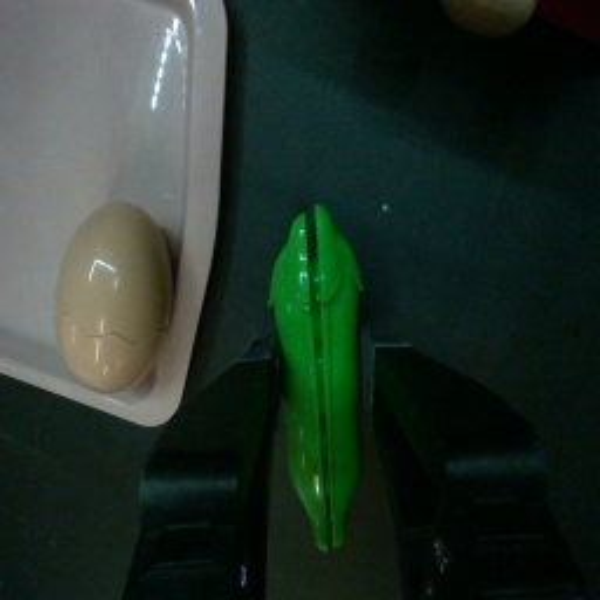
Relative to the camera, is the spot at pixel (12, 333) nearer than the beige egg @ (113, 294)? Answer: no
